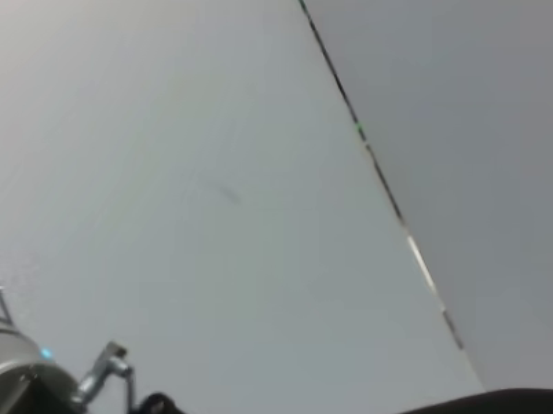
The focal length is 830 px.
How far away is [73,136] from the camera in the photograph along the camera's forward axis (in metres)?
0.825

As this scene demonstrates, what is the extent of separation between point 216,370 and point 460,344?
274 mm

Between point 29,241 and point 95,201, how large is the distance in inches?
2.90

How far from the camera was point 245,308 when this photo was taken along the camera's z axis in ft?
2.766

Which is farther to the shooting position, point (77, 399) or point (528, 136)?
point (528, 136)

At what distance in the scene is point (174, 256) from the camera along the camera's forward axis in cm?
83.1

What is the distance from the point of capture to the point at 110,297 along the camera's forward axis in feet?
2.632

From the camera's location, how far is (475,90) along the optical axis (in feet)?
2.383

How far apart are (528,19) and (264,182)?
13.16 inches

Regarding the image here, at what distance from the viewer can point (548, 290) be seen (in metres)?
0.745

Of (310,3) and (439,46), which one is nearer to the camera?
(439,46)

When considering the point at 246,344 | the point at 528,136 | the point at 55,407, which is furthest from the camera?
the point at 246,344

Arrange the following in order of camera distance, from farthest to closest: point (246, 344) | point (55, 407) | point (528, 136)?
point (246, 344) > point (528, 136) > point (55, 407)

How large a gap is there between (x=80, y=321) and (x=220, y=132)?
24.3 centimetres

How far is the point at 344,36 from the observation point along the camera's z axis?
0.887 metres

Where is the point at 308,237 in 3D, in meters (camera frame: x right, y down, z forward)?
(0.034, 0.032, 0.881)

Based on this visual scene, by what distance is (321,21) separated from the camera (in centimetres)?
92.1

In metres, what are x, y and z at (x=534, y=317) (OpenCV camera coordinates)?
(0.239, 0.102, 0.776)

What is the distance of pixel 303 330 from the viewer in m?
0.858

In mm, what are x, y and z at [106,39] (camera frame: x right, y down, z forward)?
(-174, -172, 859)

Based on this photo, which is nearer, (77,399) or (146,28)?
(77,399)

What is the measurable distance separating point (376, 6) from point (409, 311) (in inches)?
12.69

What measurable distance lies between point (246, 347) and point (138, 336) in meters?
0.110
